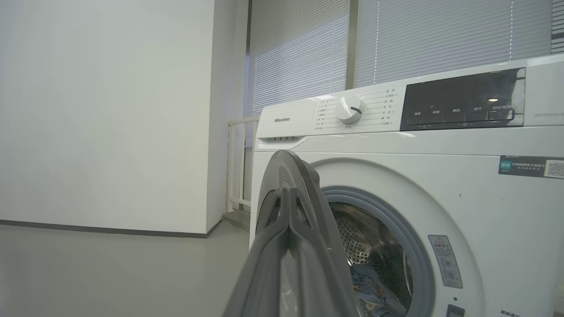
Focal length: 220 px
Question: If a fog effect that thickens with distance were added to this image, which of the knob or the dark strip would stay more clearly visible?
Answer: the knob

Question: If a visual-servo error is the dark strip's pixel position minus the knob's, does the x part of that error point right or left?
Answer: left

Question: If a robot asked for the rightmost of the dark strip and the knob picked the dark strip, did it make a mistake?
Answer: yes

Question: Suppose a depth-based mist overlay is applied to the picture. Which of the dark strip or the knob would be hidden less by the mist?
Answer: the knob

